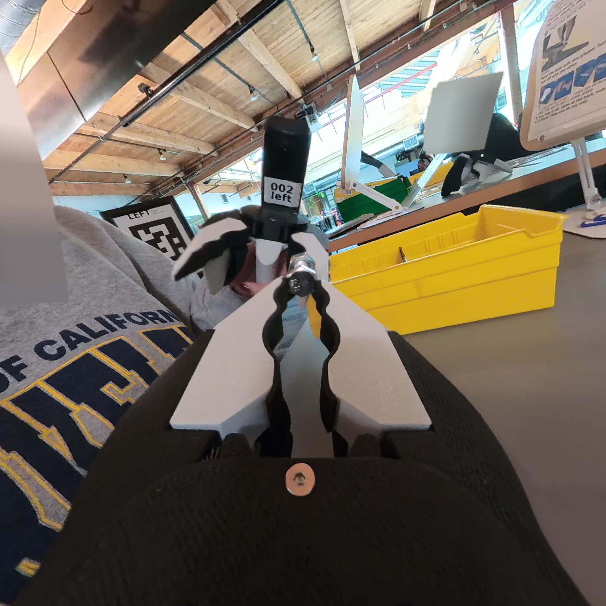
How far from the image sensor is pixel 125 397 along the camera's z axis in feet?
0.721

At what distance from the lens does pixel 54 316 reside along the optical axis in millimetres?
229

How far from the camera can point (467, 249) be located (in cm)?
27.7

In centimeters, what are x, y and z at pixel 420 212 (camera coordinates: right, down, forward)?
(29.4, -22.7, 63.7)

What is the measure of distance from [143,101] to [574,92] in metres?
4.676

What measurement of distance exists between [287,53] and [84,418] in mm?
5756

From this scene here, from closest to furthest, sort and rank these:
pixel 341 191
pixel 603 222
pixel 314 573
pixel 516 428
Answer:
pixel 314 573
pixel 516 428
pixel 603 222
pixel 341 191

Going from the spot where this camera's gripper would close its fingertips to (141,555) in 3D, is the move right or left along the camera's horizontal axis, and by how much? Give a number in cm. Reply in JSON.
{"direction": "left", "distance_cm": 2.6}

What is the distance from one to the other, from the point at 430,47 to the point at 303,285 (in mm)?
6719

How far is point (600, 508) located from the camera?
0.132 m

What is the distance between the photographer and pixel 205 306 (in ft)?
1.178

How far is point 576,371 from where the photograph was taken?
207mm

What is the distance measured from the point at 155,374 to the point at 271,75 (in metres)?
5.894

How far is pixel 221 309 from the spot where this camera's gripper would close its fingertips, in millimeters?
228

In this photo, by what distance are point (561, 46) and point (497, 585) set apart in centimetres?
78.1

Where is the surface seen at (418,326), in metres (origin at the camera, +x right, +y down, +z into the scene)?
(0.152, 0.032, 0.336)

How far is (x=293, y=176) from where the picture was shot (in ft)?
0.852

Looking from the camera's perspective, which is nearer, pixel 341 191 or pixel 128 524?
pixel 128 524

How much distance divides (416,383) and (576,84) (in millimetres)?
699

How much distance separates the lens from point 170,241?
3.078ft

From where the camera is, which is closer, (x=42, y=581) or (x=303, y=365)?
(x=42, y=581)

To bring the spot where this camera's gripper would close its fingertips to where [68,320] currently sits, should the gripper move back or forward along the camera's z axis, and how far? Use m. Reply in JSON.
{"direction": "forward", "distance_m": 0.079}

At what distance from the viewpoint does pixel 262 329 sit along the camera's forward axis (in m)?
0.095

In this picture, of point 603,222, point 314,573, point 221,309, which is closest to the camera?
point 314,573

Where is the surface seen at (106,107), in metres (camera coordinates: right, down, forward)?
(-2.807, -2.794, 3.633)

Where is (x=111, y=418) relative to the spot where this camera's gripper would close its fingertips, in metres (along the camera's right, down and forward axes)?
(-0.155, 0.107, 0.053)

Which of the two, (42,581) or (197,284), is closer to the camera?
(42,581)
